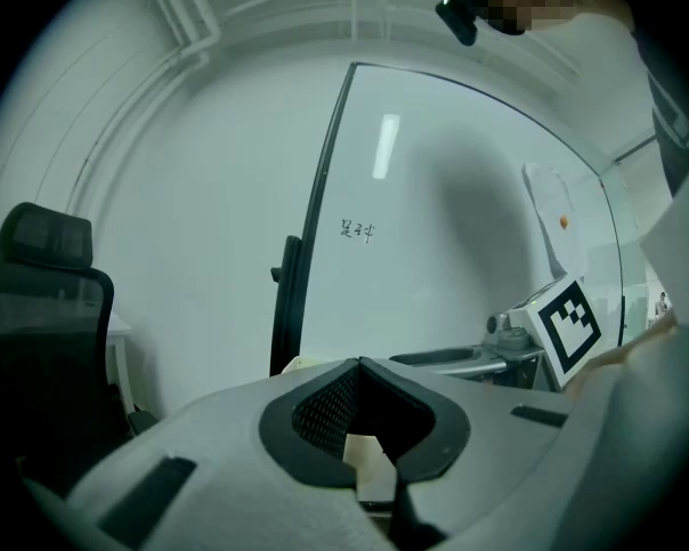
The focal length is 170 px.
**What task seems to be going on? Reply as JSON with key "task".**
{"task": "using a gripper at a whiteboard, possibly to write on it or wipe it"}

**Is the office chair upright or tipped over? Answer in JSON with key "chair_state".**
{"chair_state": "upright"}

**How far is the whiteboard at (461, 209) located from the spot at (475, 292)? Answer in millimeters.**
~138 millimetres

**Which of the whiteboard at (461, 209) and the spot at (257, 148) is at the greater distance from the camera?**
the spot at (257, 148)

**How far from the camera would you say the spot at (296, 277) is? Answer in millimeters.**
~237 millimetres

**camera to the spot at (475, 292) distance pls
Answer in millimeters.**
~226 millimetres

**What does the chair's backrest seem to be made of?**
It seems to be made of black mesh on a plastic frame.

